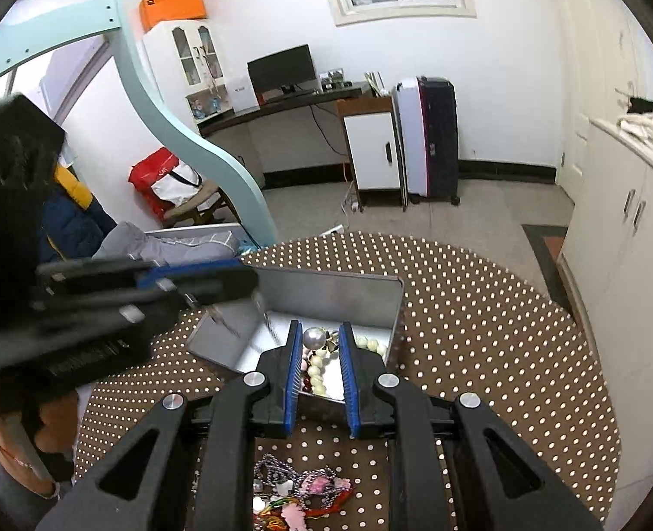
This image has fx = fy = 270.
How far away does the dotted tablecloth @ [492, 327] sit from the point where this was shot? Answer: I'd say 194 mm.
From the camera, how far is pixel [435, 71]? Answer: Estimated at 1368 mm.
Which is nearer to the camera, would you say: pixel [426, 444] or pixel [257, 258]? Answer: Pixel [426, 444] is the nearer one.
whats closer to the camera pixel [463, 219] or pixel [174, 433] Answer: Should be pixel [174, 433].
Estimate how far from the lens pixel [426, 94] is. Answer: Depth: 1117 mm.
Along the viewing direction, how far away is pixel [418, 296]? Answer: It's about 240 mm away.
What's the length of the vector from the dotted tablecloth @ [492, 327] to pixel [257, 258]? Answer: I get 287 mm.
